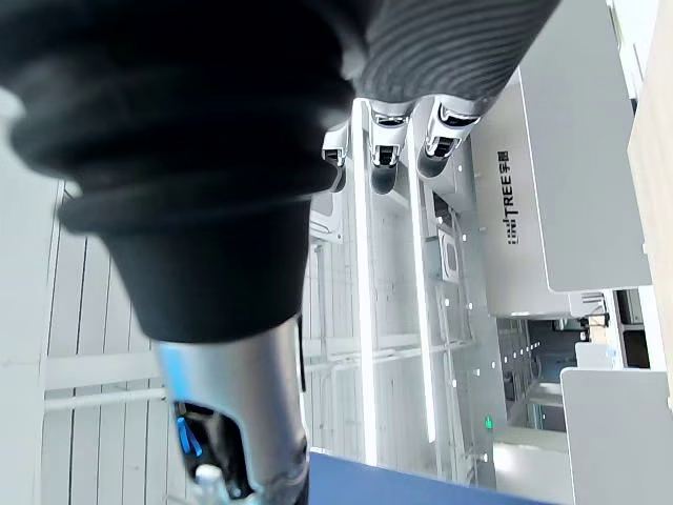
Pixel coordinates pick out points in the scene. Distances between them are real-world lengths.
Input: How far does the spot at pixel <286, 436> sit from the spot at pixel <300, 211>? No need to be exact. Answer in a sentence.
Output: They're about 5cm apart.
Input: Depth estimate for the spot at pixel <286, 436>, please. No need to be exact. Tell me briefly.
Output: 7cm, roughly.
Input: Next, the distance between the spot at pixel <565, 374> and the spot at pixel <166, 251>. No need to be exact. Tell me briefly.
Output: Roughly 122cm.
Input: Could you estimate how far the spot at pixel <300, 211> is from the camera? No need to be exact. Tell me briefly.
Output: Roughly 6cm from the viewpoint.
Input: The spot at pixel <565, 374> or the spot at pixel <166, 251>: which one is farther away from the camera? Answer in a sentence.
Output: The spot at pixel <565, 374>, it's more distant.
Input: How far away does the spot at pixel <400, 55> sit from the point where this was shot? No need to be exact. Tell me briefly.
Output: Roughly 8cm from the viewpoint.
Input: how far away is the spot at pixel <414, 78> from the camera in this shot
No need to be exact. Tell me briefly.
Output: 9cm, roughly.
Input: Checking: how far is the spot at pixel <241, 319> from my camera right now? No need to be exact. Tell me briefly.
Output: 6cm from the camera.
